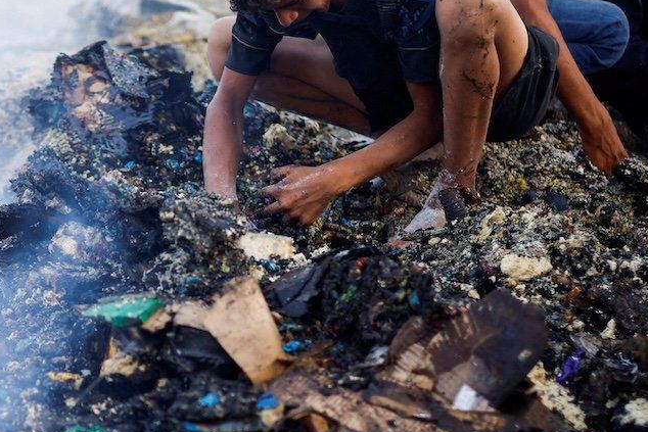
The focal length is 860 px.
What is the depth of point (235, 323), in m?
2.242
